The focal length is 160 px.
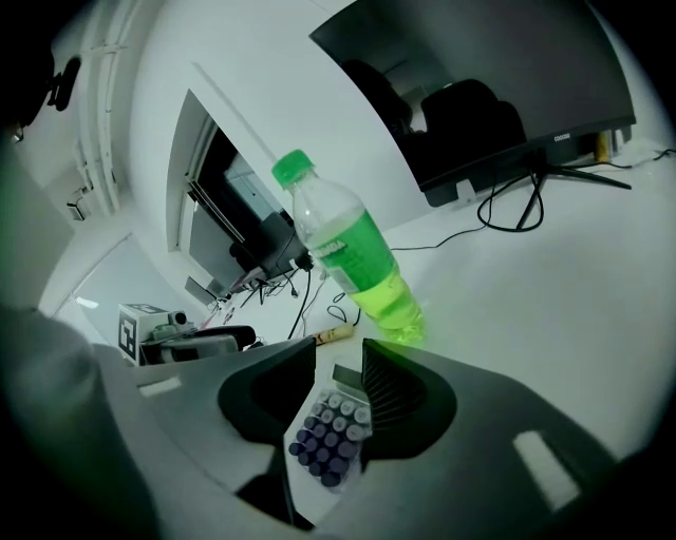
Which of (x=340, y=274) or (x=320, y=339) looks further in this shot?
(x=320, y=339)

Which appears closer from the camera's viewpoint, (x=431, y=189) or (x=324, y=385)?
(x=324, y=385)

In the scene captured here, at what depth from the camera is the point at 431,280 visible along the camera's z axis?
23.7cm

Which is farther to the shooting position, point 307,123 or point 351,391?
point 307,123

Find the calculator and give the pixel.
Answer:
(330, 431)

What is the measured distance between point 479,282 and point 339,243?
0.210 meters

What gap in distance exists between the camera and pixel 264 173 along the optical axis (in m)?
0.518

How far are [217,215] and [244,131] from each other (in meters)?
0.836

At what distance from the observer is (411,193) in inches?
17.09

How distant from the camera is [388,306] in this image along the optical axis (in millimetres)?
145

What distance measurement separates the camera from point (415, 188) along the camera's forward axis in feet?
1.379

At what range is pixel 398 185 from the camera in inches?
17.03

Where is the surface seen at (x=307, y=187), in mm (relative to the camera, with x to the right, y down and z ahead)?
(-22, -56, 107)

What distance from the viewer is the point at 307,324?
35.2 cm

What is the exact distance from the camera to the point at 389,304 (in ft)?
0.471

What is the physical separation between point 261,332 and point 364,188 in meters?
0.568

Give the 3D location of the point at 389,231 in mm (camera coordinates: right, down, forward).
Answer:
(147, -99, 447)

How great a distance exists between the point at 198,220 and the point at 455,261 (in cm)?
79.6
